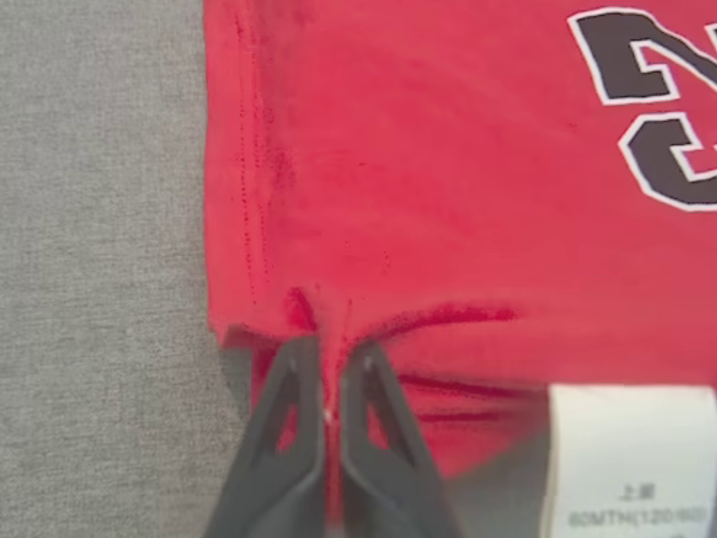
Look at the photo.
From the lens, pixel [322, 137] is about 23.0 cm away.
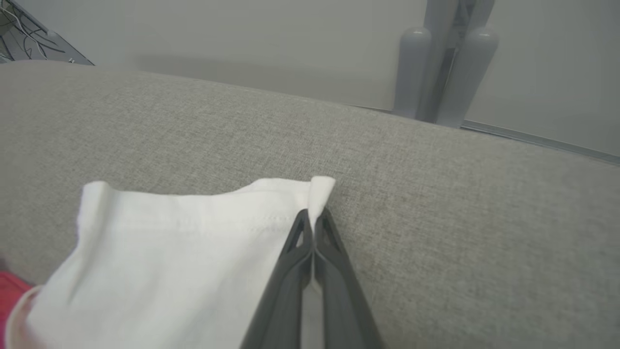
From the lens, pixel [92, 141] is about 17.3 cm away.
